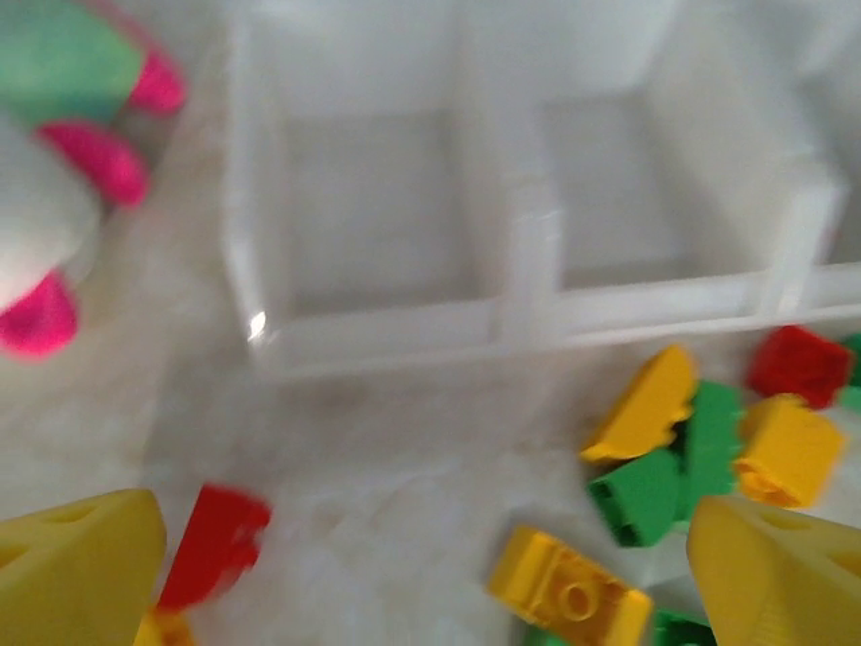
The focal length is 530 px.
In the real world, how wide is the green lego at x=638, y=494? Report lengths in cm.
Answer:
3.6 centimeters
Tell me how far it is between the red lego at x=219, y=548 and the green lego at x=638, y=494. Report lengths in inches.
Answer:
6.6 inches
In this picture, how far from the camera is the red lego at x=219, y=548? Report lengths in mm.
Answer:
203 millimeters
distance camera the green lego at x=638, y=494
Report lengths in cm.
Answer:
21.6 centimeters
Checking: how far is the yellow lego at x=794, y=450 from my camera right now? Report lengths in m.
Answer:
0.224 meters
